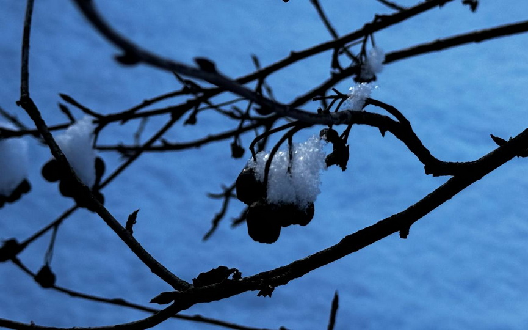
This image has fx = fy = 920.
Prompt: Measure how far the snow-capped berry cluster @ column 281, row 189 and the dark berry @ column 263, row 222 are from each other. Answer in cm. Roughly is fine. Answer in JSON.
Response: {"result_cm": 1}

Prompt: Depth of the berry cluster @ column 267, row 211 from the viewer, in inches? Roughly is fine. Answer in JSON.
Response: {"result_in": 8}

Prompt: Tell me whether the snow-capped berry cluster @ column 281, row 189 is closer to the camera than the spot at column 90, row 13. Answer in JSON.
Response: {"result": false}

